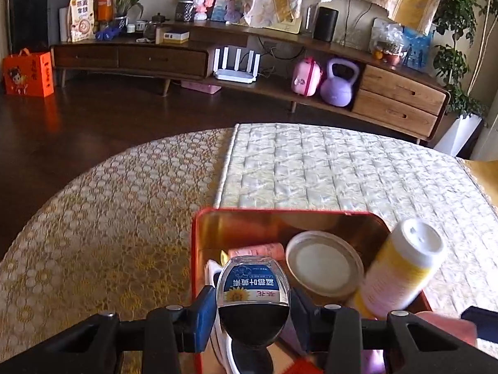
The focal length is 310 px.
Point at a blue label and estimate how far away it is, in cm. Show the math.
Position in the image: (248, 282)
Endpoints: (225, 283), (277, 283)
Size in pixels = 277 - 225 = 52 px
Actual size: about 2.6 cm
Distance from the camera = focal length * actual size / size in pixels = 310 * 2.6 / 52 = 15.5 cm
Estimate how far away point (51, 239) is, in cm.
28.1
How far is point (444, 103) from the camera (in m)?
1.375
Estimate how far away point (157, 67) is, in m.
1.567
